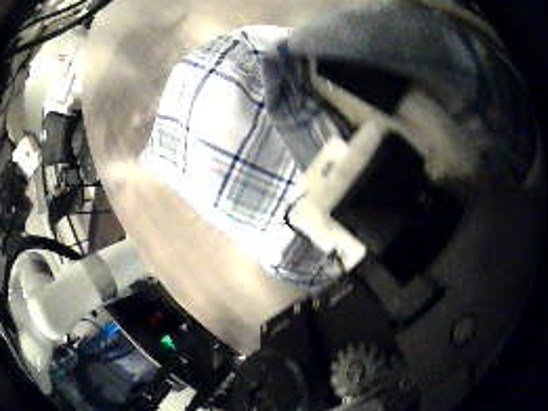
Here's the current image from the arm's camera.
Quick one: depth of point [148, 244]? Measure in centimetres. ~18.0 centimetres
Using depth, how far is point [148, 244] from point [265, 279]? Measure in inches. ~6.8 inches
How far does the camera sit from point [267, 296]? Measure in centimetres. ~16.1 centimetres
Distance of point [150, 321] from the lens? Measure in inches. ~12.0 inches
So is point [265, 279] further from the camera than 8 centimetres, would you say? yes
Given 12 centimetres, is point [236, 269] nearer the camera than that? no
